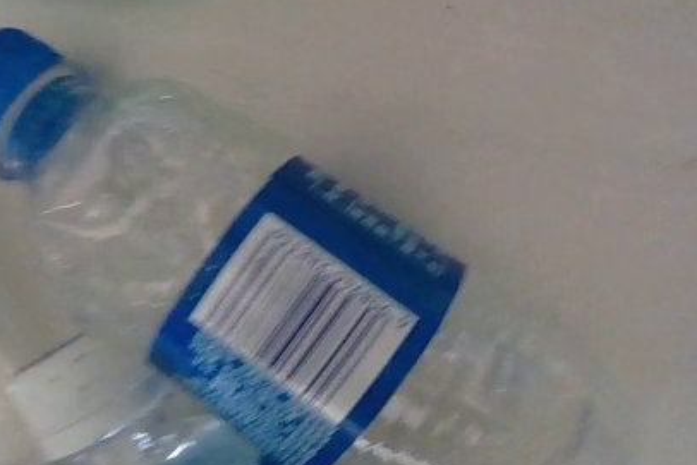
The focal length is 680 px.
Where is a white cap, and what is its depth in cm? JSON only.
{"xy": [84, 390], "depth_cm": 14.1}
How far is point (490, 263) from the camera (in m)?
0.168
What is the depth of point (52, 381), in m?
0.141
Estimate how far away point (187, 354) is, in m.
0.127
